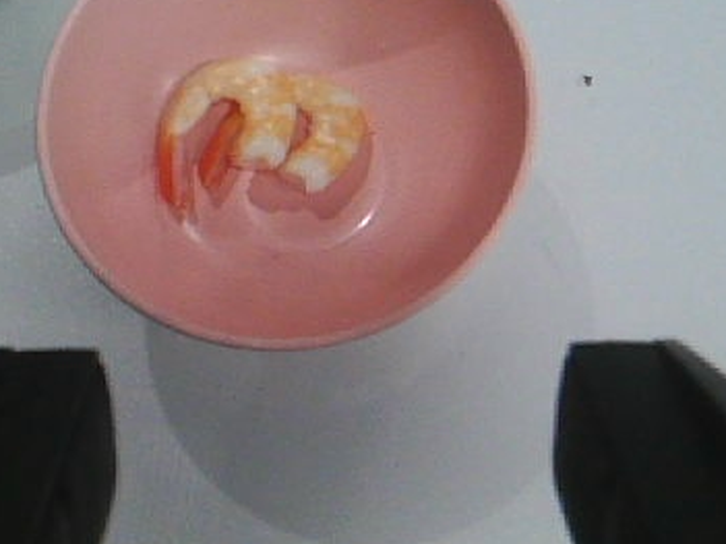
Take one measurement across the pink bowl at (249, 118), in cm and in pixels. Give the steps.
Physical size: about 13.3 cm
Edges: (40, 118), (534, 118)
Size in the image = 534 - 40 = 494 px
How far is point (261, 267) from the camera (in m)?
0.31
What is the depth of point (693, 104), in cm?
33.0
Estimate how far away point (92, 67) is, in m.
0.30
